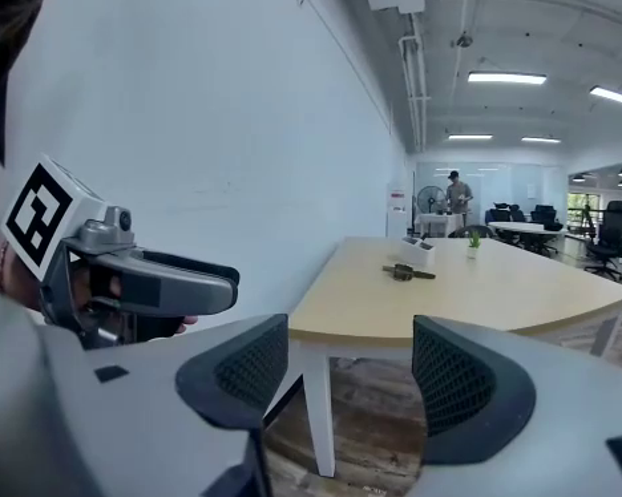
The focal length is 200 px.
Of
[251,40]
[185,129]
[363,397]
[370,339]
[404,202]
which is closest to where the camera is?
[370,339]

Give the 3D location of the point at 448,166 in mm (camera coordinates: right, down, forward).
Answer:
(3556, -2069, 4166)

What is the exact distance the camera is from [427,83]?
9.221ft

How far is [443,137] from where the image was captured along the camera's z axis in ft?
13.535

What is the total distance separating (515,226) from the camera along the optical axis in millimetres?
1641

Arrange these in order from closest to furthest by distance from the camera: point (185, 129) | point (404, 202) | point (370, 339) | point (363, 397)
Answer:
point (370, 339)
point (185, 129)
point (363, 397)
point (404, 202)

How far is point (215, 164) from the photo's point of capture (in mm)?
528

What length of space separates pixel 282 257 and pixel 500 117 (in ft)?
20.364

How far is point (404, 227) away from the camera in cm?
279.1

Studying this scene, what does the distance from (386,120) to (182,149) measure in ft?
10.011

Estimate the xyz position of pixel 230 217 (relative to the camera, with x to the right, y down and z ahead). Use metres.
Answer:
(-0.249, -0.091, 0.605)

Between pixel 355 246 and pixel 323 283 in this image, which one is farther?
pixel 355 246

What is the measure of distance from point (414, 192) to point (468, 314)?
17.214 ft

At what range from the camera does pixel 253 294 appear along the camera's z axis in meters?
0.722

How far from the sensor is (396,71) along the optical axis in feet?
8.081

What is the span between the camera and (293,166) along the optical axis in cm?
83.0

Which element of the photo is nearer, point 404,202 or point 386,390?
point 386,390

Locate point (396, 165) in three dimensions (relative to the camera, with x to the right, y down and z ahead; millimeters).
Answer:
(1675, -1629, 3491)

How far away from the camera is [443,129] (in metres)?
4.075

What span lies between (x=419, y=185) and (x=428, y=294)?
5171 millimetres

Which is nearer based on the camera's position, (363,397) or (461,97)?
(363,397)

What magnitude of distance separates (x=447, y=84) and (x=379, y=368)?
4970 mm

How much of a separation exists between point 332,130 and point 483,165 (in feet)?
16.921
